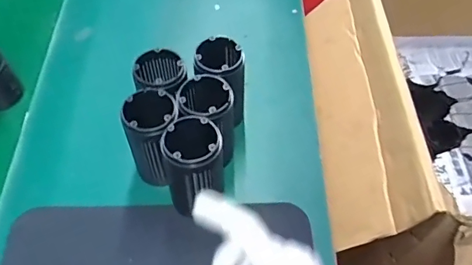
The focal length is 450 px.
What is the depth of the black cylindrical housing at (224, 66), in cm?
50.4
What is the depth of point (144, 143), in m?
0.436
